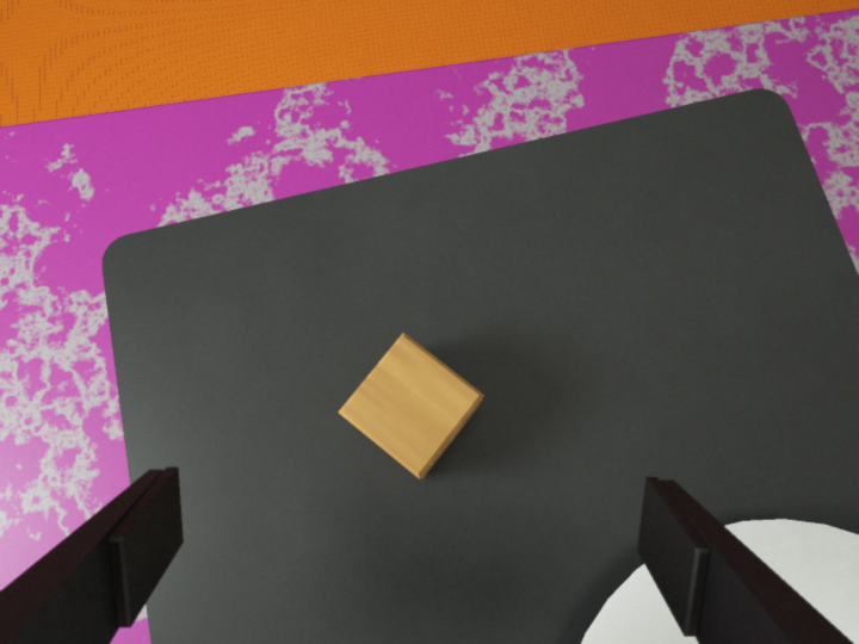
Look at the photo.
Input: How big is the gap between the gripper tips and pixel (74, 323)?
Output: approx. 0.188m
Input: In the eye-in-hand camera, how far vertically is pixel (264, 319) from the gripper's approach line?
Output: up 0.007m
Input: Relative to the gripper, how far over to the left or right is pixel (264, 319)?
Output: left 0.059m
Input: What's the forward offset of the block from the fingertips along the tool axis?
Output: approx. 0.081m
Input: In the image from the wrist camera, what shift lines the gripper up on pixel (127, 309)?
Output: left 0.113m, then up 0.010m
Input: How far should the end effector advance along its axis to be level with pixel (127, 309)?
Output: approx. 0.134m
Input: Estimate the camera's range to pixel (264, 319).
Output: approx. 0.256m
